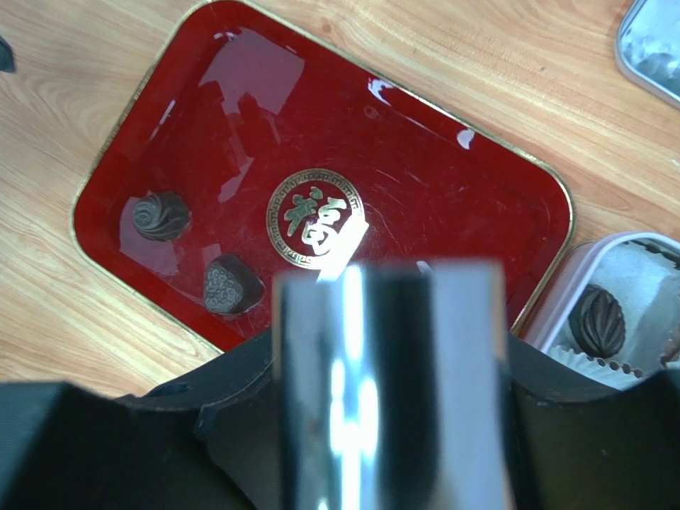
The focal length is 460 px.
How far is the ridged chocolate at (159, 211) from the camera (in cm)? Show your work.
True size: about 2.6 cm
Endpoints: (157, 193), (164, 240)
Size in the image = sqrt((164 - 157)^2 + (240 - 193)^2) = 48 px
Distance from the camera = focal length * true size / size in the image = 460 * 2.6 / 48 = 24.9 cm
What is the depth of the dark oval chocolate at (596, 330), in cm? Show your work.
True size: about 2.9 cm
Endpoints: (584, 351), (615, 298)
Size in the image = sqrt((615 - 584)^2 + (351 - 298)^2) = 61 px
Distance from the camera = focal length * true size / size in the image = 460 * 2.9 / 61 = 21.9 cm
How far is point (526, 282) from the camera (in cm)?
23.3
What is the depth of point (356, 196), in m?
0.250
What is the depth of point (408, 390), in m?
0.073
